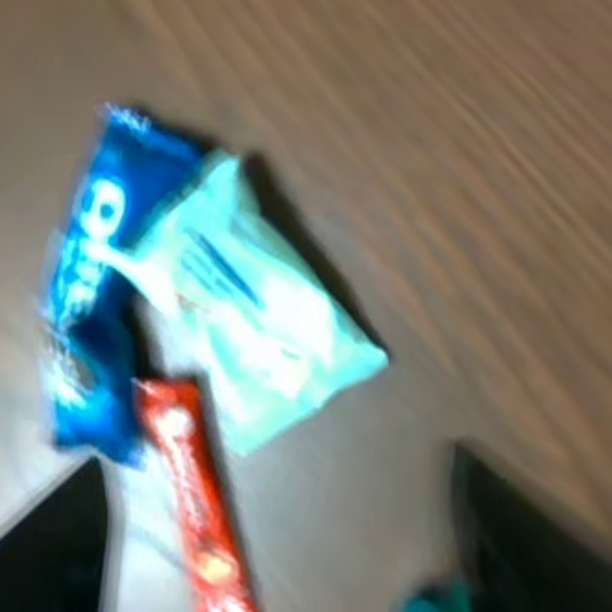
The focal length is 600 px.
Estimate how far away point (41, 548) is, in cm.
6.6
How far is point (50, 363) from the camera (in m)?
0.349
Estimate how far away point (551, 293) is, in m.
0.272
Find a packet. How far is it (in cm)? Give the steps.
Position in the image: (215, 267)
Opposite edges: (166, 210), (314, 411)
Size in pixels = sqrt((314 - 166)**2 + (411 - 210)**2) = 250 px
Physical size ~ 12.2 cm
Depth = focal length * physical size / size in pixels = 600 * 12.2 / 250 = 29.3 cm
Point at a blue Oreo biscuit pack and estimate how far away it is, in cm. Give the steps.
Position in the image: (145, 167)
Opposite edges: (75, 446), (146, 117)
Size in pixels = sqrt((146 - 75)**2 + (446 - 117)**2) = 337 px
Physical size ~ 18.5 cm
Depth = focal length * physical size / size in pixels = 600 * 18.5 / 337 = 32.9 cm
